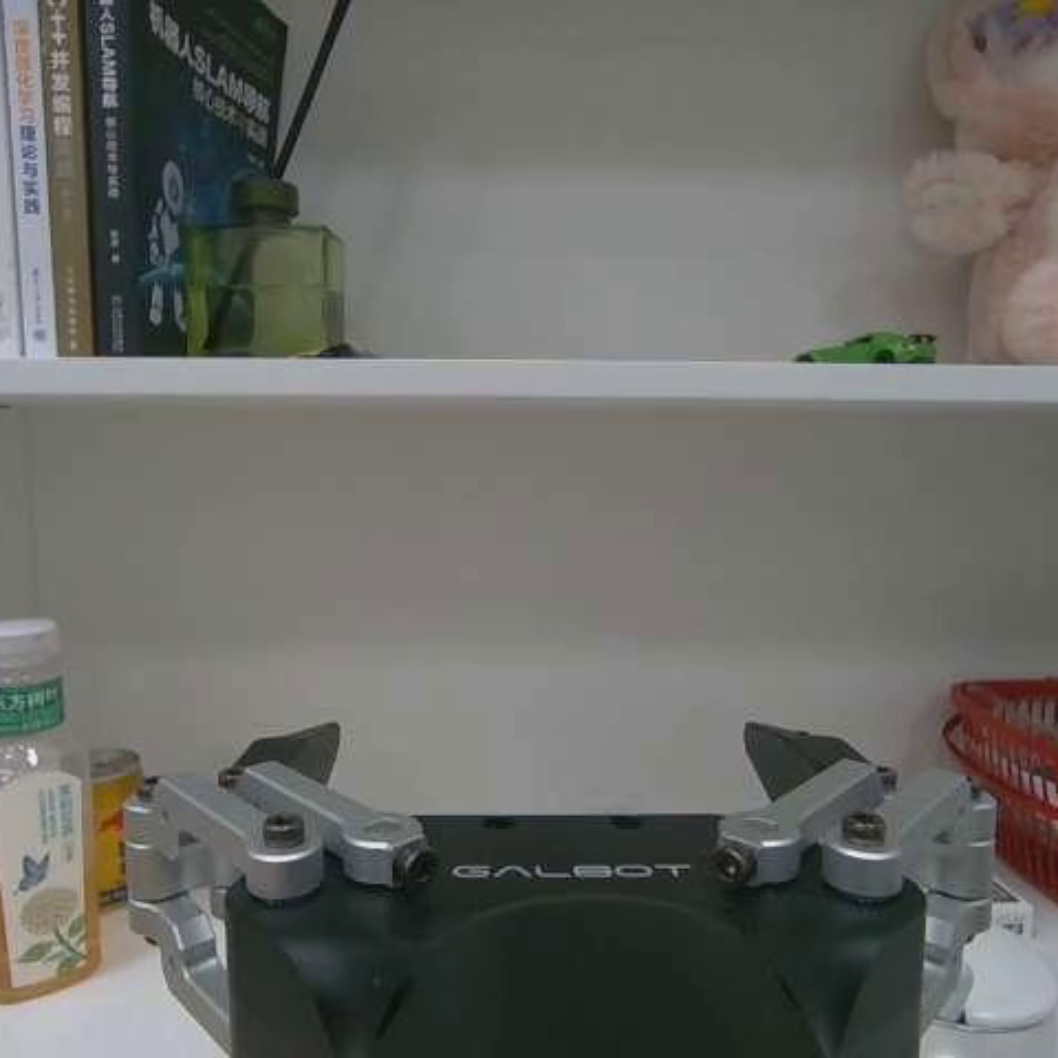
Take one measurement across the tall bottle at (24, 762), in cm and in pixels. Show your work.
Physical size ≈ 20.7 cm
Edge pixels: (15, 623), (40, 994)
Apparent size = sqrt((40 - 15)^2 + (994 - 623)^2) = 372 px
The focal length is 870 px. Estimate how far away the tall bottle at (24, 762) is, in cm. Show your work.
Distance = focal length * physical size / apparent size = 870 * 20.7 / 372 = 48.4 cm
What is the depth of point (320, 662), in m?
0.690
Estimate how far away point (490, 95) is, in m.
0.642
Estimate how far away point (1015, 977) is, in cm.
34.7
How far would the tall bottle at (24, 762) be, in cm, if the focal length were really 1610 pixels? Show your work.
Distance = focal length * physical size / apparent size = 1610 * 20.7 / 372 = 89.6 cm
